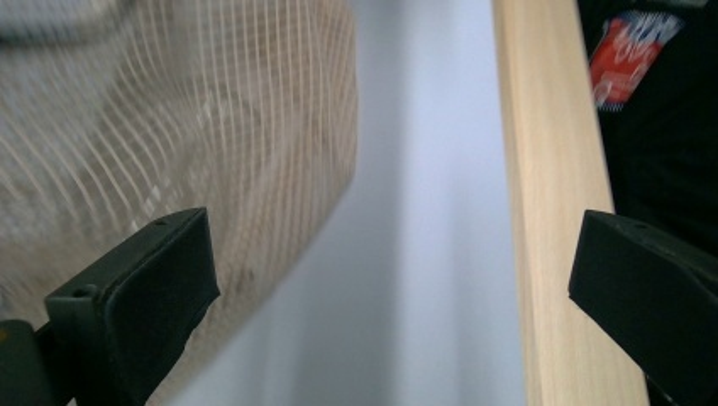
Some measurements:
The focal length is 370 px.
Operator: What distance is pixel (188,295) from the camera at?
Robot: roughly 8.0 centimeters
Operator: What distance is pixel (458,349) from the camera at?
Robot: roughly 17.9 centimeters
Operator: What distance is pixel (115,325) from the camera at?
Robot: roughly 5.8 centimeters
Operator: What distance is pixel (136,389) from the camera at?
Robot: roughly 6.3 centimeters
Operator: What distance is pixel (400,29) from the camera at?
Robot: roughly 25.5 centimeters
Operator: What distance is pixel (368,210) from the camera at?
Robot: roughly 21.4 centimeters
